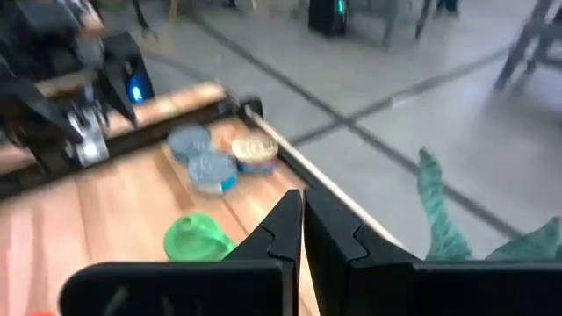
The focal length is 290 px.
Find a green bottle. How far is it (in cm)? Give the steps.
Pixel: (196, 240)
Opposite edges: (164, 236), (229, 237)
Size in pixels = √((229 - 164)² + (237 - 236)²) = 65 px
Real size ≈ 5.4 cm
Depth = focal length · real size / size in pixels = 290 · 5.4 / 65 = 24.1 cm
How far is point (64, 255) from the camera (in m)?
0.424
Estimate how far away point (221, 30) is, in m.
3.829
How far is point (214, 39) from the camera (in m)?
3.548
